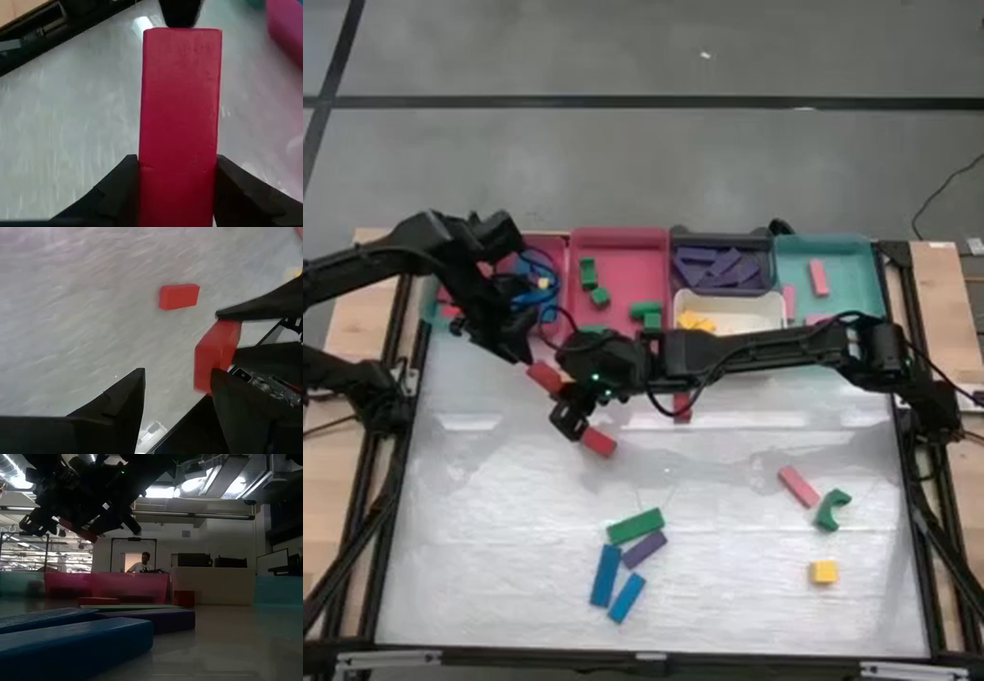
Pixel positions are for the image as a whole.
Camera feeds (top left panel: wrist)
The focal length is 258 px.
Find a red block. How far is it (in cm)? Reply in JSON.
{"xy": [179, 137], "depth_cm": 9.6}
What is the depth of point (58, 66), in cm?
34.5
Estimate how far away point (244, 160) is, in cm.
23.3
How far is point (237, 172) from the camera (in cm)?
8.6
